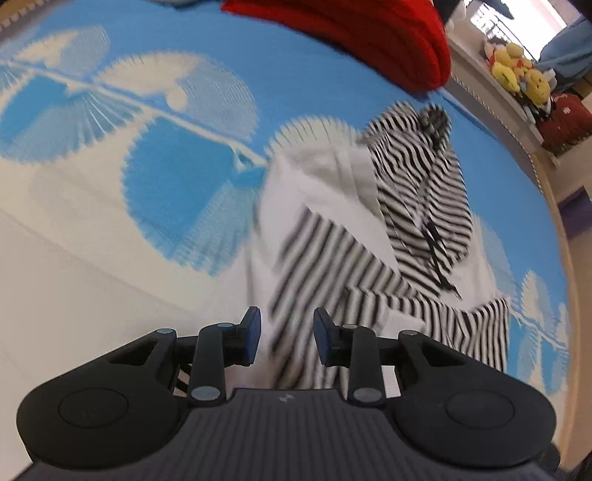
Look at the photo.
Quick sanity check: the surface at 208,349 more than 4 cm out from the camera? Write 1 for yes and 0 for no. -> 1
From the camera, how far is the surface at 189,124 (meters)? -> around 0.301 m
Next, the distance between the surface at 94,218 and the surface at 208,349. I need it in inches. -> around 8.9 in
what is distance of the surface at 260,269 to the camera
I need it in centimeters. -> around 25.3 cm
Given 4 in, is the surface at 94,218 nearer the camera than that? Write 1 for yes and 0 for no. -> 0
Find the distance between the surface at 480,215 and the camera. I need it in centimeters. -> around 46.1 cm
